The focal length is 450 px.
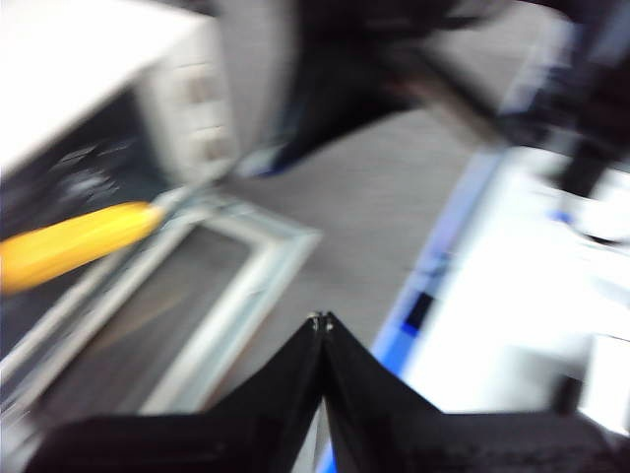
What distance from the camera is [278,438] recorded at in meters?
0.068

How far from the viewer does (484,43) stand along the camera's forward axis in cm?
72.7

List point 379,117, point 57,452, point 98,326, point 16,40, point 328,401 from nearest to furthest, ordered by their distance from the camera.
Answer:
point 57,452, point 328,401, point 379,117, point 16,40, point 98,326

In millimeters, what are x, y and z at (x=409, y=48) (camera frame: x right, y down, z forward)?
(36, -78, 187)

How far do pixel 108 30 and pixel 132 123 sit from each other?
82mm

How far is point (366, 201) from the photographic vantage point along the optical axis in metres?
0.539

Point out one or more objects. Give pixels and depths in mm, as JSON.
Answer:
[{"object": "corn", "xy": [74, 244], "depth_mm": 389}]

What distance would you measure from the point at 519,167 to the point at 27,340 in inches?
21.94

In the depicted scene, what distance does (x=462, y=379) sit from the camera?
0.405 meters

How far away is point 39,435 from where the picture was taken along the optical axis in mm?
394

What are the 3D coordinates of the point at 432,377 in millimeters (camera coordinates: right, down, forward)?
(100, 128, 408)

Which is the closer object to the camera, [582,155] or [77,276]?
[77,276]

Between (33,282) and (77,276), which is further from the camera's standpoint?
(77,276)

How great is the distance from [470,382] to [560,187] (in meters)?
0.276

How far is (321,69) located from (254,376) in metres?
0.145

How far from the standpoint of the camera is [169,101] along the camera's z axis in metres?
0.417

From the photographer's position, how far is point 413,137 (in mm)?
602

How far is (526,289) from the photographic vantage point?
1.500ft
